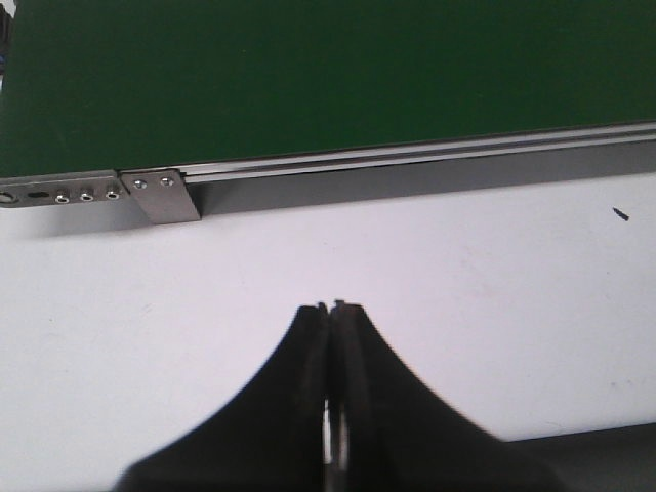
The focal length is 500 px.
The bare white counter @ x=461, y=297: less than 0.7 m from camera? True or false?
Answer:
true
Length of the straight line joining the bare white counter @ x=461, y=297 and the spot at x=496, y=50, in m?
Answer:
0.167 m
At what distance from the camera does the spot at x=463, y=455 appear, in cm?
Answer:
6.2 cm
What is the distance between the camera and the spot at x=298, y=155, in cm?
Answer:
30.2 cm
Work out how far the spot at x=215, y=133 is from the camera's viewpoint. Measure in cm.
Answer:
30.7 cm
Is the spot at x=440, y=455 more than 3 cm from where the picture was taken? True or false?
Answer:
true
